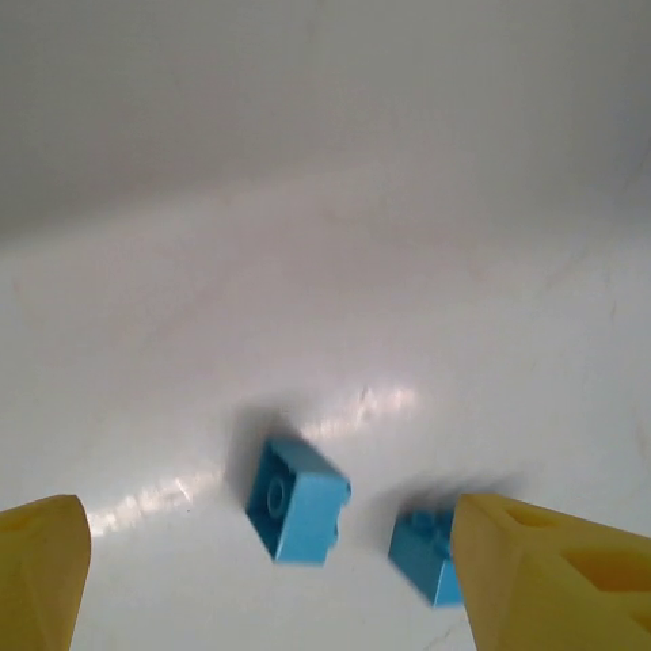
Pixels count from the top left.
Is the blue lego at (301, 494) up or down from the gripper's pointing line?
down
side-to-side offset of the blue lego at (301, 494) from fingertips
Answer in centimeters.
right: 1.1
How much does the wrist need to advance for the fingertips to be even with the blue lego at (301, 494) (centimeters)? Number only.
6.1
